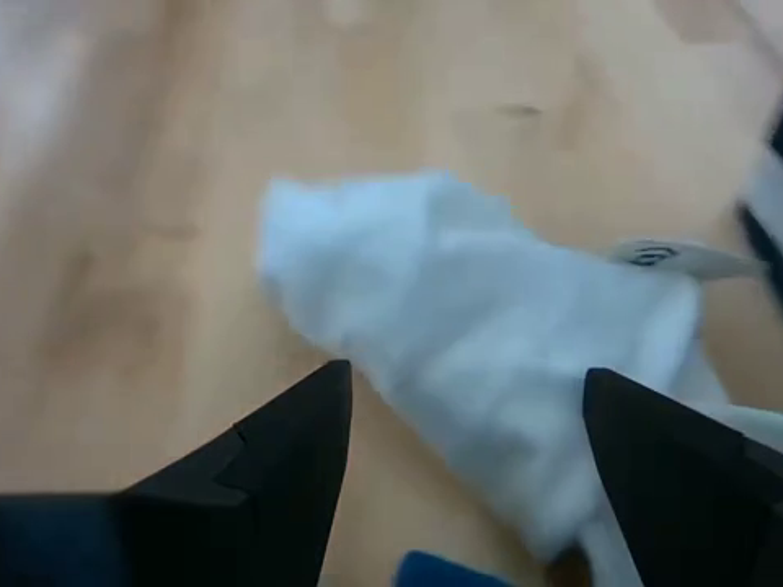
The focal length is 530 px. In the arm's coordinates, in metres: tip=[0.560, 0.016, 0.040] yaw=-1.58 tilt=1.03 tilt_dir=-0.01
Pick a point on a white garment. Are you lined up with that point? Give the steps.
White garment: pixel (504, 359)
Where the gripper would land if it went straight down: (467, 423)
Error right in the image ≈ 0.010 m
Error up in the image ≈ 0.013 m
Image right, in the arm's axes = (cos(yaw), sin(yaw)) = (cos(-1.58), sin(-1.58)) = (-0.009, -1.000)
Image up, in the arm's axes = (-sin(yaw), cos(yaw)) = (1.000, -0.009)
Move = error right × image right + error up × image up = 0.010 × (-0.009, -1.000) + 0.013 × (1.000, -0.009) = (0.013, -0.010) m
Target = tip + move = (0.560, 0.016) + (0.013, -0.010) = (0.573, 0.006) m
Distance to move = √(0.013² + (-0.010)²) = 0.016 m
Lined up (within 0.02 m)? 0.016 < 0.02, so yes
